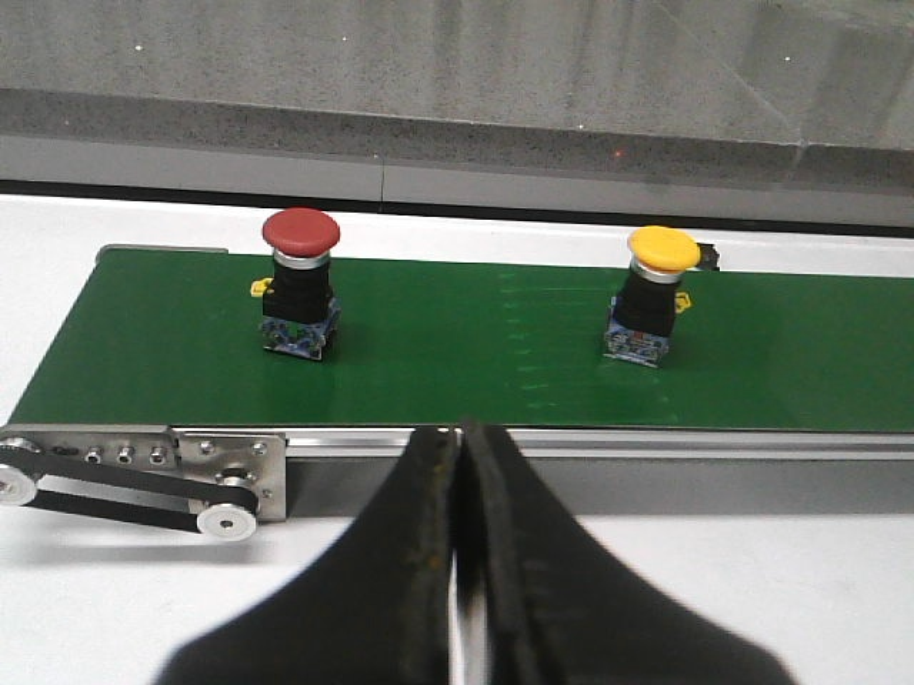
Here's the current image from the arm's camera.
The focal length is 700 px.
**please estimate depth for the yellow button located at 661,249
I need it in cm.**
37.0

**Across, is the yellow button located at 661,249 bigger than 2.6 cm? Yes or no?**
yes

